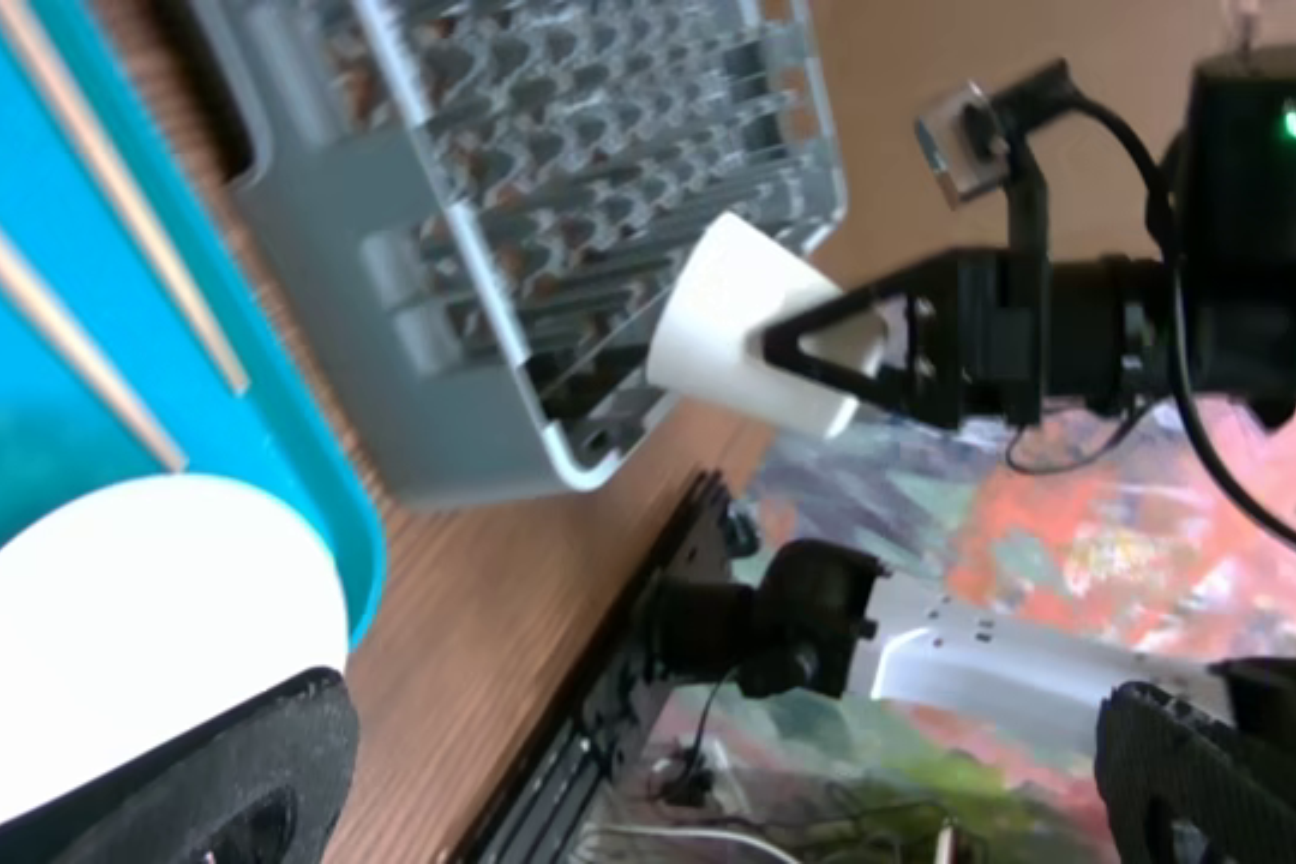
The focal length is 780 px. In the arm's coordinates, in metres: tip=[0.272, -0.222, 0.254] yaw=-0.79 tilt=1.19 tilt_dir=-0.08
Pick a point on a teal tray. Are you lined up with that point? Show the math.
Teal tray: at (46, 447)
Spot straight below the gripper: left of the picture
Offset right in the picture ≈ 0.027 m
Offset up in the picture ≈ 0.057 m
Picture right, in the arm's axes = (cos(yaw), sin(yaw)) = (cos(-0.79), sin(-0.79)) = (0.704, -0.710)
Picture up, in the arm's axes = (-sin(yaw), cos(yaw)) = (0.710, 0.704)
Move = offset right * picture right + offset up * picture up = 0.027 * (0.704, -0.710) + 0.057 * (0.710, 0.704) = (0.059, 0.021) m
New position = tip + move = (0.272, -0.222) + (0.059, 0.021) = (0.331, -0.201) m
Distance to move = sqrt(0.059^2 + 0.021^2) = 0.063 m
Lined up (within 0.02 m)? 0.063 >= 0.02, so no
